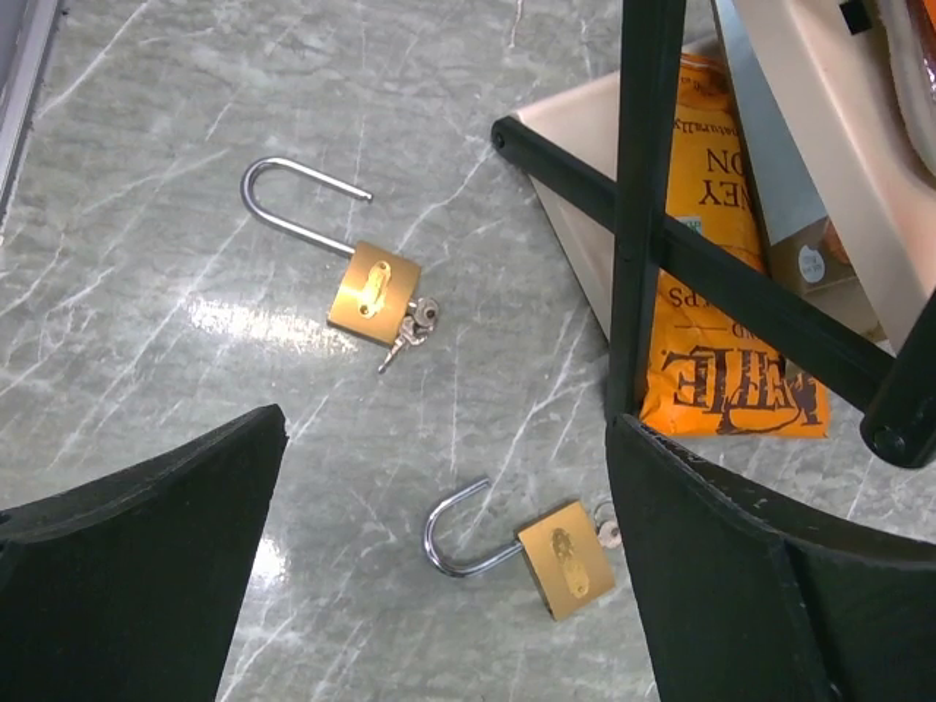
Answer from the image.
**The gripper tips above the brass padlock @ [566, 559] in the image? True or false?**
True.

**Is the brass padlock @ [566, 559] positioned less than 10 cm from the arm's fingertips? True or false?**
False.

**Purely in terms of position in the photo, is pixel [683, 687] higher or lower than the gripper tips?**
Lower.

